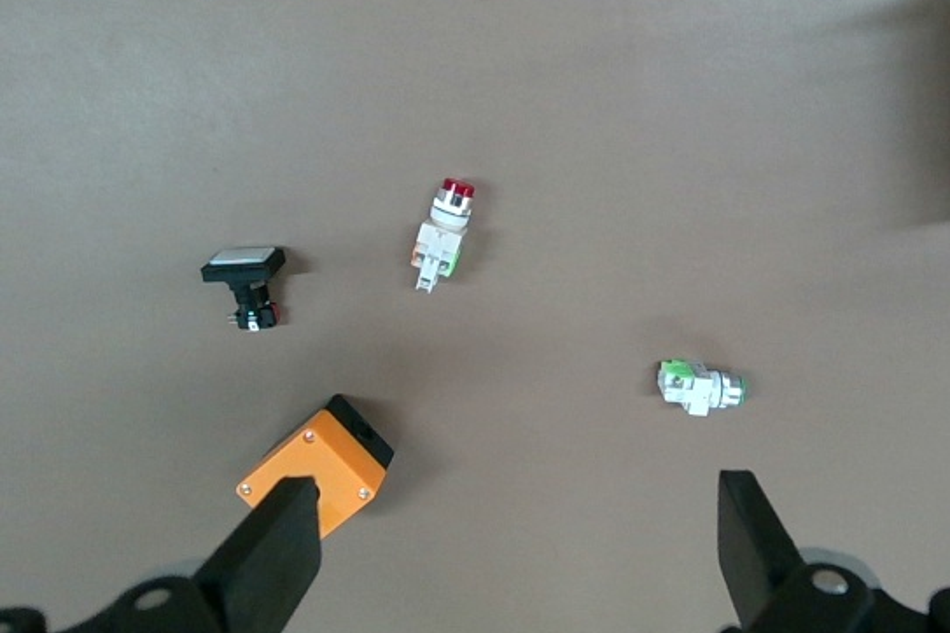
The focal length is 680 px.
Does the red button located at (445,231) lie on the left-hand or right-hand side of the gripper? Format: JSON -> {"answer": "left"}
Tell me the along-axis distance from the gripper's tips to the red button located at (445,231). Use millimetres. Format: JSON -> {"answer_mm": 332}
